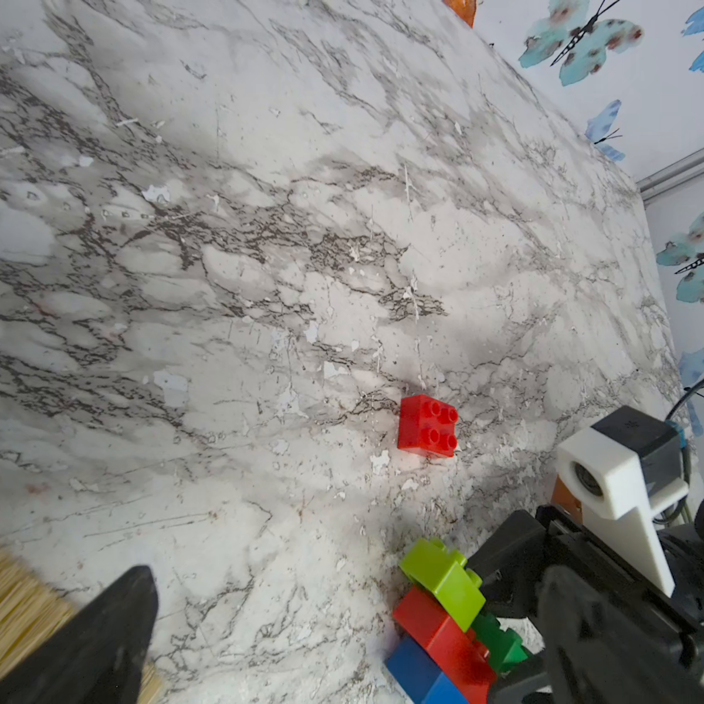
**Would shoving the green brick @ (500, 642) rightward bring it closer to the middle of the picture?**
no

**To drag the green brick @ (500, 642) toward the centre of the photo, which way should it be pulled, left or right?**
left

